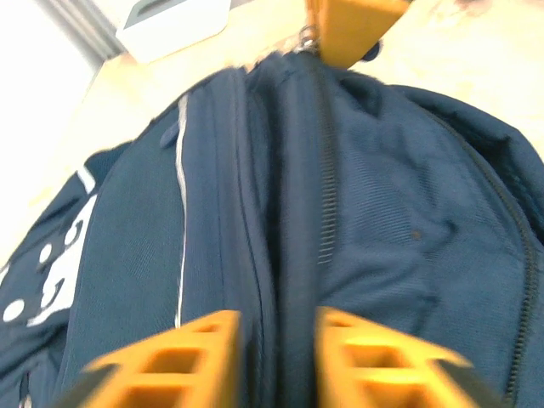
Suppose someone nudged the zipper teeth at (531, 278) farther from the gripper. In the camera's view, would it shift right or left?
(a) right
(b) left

(a)

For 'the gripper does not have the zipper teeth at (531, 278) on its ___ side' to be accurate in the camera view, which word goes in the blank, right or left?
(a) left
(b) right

(a)

